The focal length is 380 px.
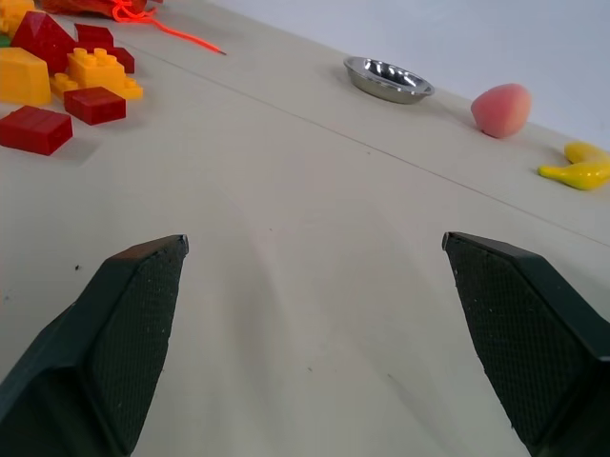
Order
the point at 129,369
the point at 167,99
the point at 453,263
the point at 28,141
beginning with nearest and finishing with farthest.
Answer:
the point at 129,369, the point at 453,263, the point at 28,141, the point at 167,99

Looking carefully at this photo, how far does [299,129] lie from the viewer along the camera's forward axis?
0.357 m

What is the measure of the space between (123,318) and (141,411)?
0.021 meters

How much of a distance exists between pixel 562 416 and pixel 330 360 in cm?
10.8

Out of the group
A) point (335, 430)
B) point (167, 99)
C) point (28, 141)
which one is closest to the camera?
point (335, 430)

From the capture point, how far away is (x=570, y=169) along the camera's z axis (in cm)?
43.3

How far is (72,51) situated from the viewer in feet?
0.982

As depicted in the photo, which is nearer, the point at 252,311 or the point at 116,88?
the point at 252,311

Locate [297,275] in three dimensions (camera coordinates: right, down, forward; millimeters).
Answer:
(-1, 25, 198)

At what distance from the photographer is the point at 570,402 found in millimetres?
60

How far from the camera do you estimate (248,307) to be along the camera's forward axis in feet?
0.571

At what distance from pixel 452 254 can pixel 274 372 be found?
8.8 cm

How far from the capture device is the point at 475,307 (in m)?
0.088

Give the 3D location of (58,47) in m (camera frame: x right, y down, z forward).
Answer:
(-0.187, -0.140, 0.288)

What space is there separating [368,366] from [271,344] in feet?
0.143

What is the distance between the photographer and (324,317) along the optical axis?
0.591ft

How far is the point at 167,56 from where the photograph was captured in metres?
0.424

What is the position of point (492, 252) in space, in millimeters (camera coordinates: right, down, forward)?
(42, 6, 81)

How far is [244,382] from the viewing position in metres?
0.144

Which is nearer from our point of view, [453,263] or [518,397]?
[518,397]

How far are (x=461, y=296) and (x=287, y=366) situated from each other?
0.280 ft

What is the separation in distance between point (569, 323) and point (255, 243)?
0.539ft

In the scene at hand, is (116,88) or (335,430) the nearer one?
(335,430)
